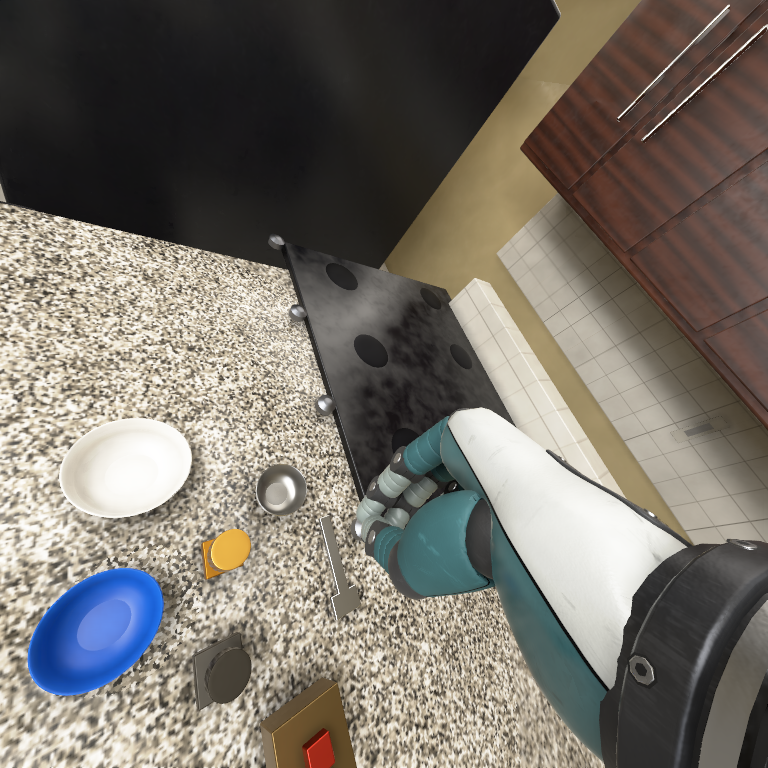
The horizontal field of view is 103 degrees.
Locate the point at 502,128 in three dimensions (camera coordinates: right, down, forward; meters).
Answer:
(0.865, -1.866, 2.197)

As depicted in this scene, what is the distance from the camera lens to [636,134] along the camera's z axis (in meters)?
1.170

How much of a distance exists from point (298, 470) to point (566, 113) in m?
1.865

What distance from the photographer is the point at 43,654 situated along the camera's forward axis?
31.8 cm

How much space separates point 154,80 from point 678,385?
2.570 m

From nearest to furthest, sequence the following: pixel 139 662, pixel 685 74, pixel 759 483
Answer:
pixel 139 662, pixel 685 74, pixel 759 483

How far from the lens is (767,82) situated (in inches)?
36.66

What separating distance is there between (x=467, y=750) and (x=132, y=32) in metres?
2.043

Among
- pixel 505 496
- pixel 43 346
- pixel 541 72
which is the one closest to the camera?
pixel 505 496

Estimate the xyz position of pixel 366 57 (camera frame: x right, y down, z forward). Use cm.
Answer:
(-7.0, -130.6, 120.3)

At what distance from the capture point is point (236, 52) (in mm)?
1073

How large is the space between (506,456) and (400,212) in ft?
6.921

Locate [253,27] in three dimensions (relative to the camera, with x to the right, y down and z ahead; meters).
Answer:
(-0.450, -1.228, 1.036)

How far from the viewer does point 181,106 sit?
114.4cm

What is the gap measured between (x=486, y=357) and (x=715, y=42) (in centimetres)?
126.8

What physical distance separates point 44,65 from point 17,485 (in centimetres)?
141.6

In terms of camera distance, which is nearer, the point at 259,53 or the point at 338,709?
the point at 338,709

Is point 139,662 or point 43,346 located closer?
point 139,662

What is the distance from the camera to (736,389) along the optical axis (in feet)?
3.292

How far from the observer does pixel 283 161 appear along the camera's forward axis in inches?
56.03

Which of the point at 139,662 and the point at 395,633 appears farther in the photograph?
the point at 395,633

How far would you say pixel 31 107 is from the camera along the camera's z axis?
1022 millimetres

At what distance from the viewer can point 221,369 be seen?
62.1 cm
